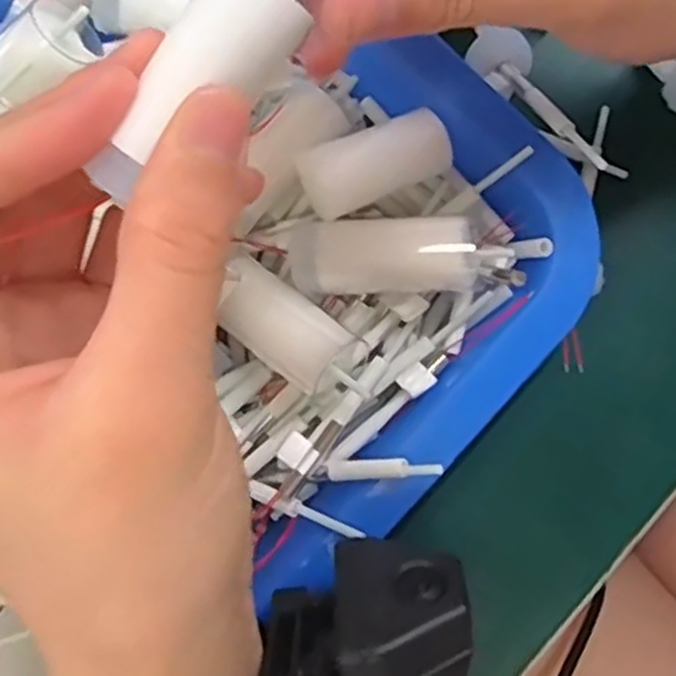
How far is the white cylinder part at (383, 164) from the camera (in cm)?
22.7
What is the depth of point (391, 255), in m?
0.203
